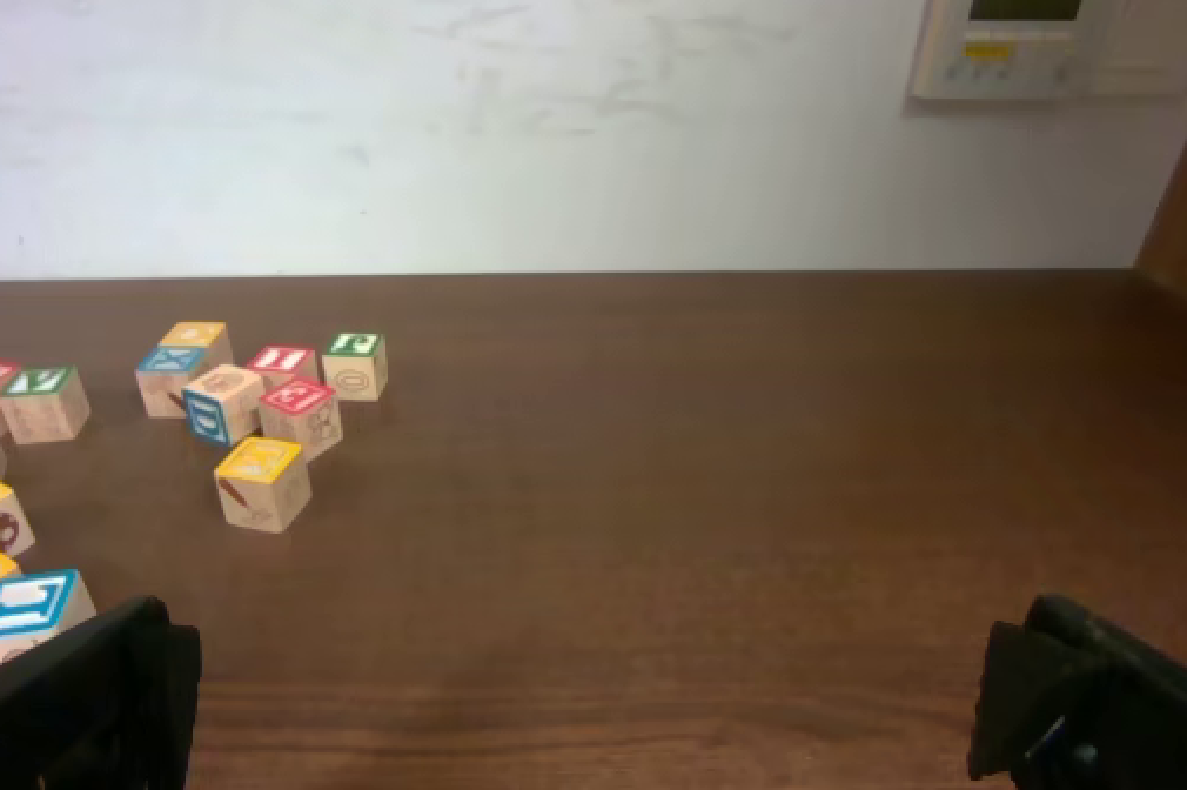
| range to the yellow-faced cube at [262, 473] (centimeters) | 34.9 |
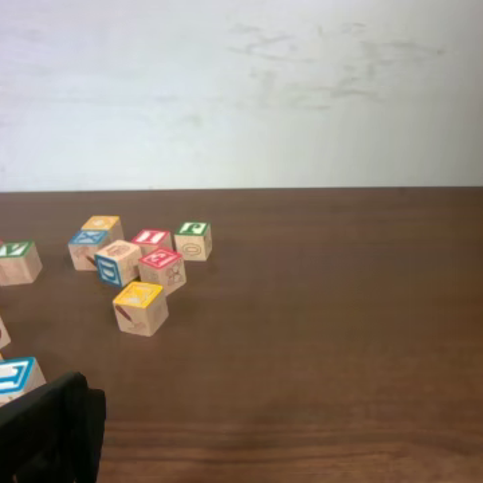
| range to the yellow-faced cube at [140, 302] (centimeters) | 34.9 |
